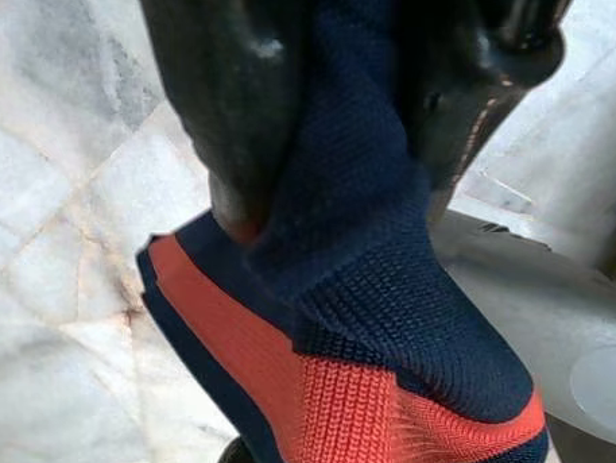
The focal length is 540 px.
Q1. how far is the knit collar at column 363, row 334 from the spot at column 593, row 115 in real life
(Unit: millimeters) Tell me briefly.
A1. 1022 mm or so.

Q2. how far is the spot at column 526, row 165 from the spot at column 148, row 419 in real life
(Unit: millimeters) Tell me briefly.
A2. 871 mm or so.

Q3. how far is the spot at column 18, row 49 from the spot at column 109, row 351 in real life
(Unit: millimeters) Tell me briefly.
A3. 532 mm or so.

